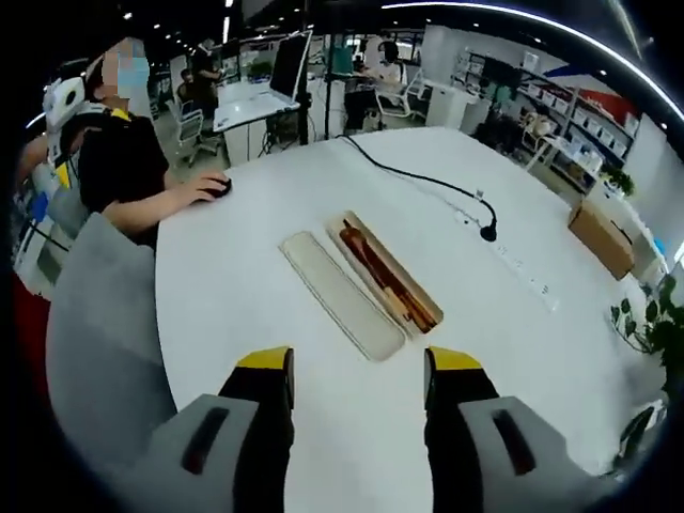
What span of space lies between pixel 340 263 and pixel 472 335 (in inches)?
8.75

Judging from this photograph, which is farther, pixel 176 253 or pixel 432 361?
pixel 176 253

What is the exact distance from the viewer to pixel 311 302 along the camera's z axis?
295mm

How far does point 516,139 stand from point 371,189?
425.0cm

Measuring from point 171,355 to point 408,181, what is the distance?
0.58 metres

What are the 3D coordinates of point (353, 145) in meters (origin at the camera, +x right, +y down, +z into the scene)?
(0.004, -0.317, 0.636)

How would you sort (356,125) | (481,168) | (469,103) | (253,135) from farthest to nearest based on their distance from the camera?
(469,103), (356,125), (253,135), (481,168)

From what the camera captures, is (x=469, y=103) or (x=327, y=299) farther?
(x=469, y=103)

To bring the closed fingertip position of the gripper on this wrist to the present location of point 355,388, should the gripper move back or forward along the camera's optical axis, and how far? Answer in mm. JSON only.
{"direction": "forward", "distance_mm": 95}

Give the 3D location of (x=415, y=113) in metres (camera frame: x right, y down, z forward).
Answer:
(1.123, -2.421, 3.374)

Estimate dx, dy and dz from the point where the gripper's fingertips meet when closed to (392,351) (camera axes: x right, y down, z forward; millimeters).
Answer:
(39, 68, 126)

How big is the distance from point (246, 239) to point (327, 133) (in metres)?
2.02

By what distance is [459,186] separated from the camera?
1.698ft

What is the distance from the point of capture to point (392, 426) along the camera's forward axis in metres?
0.19

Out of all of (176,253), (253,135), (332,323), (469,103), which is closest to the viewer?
(332,323)

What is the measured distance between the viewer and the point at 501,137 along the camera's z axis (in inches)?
120.09

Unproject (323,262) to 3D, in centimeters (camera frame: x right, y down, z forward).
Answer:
(-4.3, 1.8, 34.0)

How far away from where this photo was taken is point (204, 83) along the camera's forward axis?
2403 mm

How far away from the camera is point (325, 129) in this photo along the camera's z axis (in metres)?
1.97

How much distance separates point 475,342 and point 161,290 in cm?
49.9

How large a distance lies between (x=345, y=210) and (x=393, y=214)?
92mm

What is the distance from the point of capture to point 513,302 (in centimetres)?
29.8

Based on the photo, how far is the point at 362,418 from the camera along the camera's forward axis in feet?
0.65

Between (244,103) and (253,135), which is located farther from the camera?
(253,135)

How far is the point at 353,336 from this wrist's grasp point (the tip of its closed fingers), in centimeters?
14.7

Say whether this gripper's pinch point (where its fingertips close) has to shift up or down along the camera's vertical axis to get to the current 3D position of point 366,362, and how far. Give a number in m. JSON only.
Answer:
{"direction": "down", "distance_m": 0.078}

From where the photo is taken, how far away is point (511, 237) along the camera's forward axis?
402 mm
